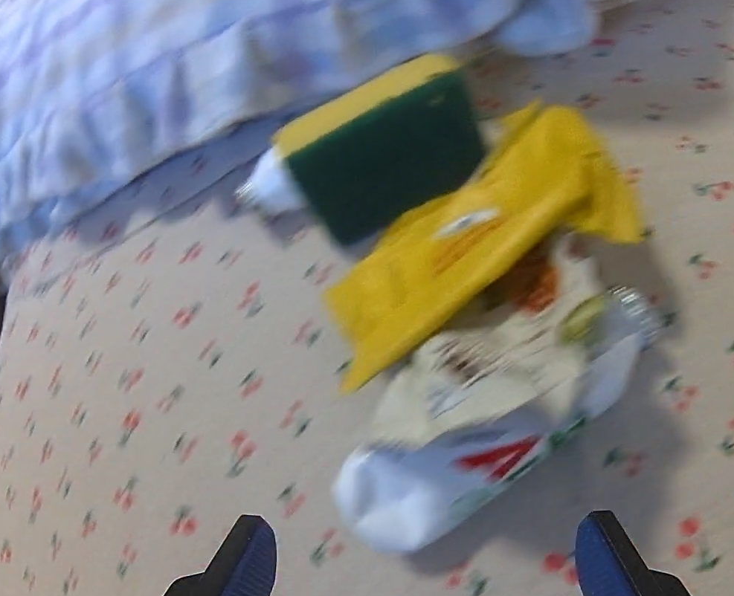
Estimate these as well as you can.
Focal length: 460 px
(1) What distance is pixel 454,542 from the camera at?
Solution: 15.5 centimetres
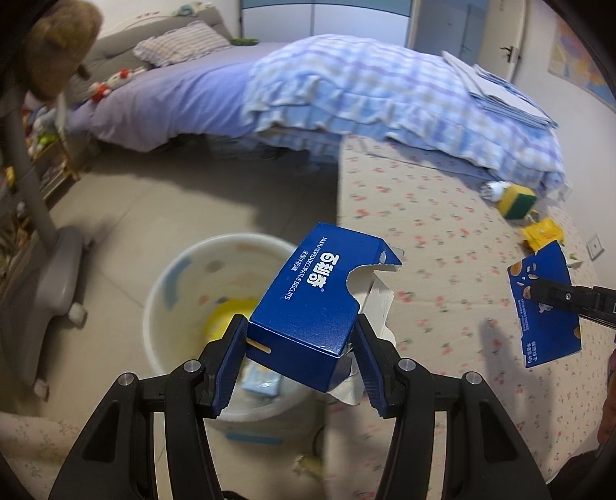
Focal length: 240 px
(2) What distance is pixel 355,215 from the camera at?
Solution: 27.5 centimetres
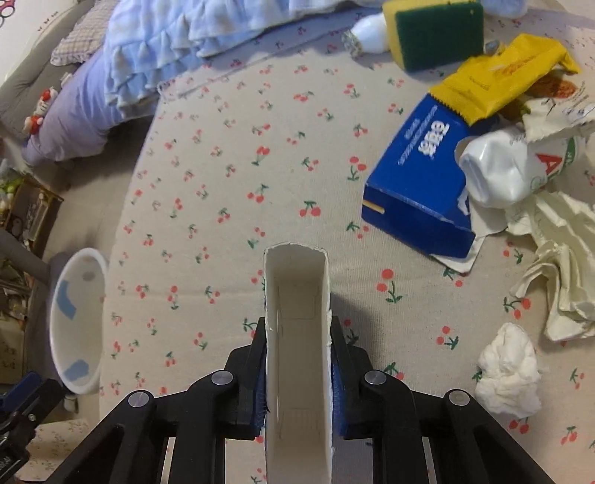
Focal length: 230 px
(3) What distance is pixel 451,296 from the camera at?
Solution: 11.3 centimetres
